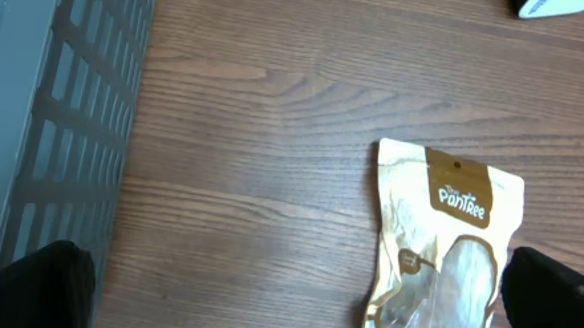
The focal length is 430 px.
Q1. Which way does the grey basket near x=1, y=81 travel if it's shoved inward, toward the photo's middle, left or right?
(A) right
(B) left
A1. A

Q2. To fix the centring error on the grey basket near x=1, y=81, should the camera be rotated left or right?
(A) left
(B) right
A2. A

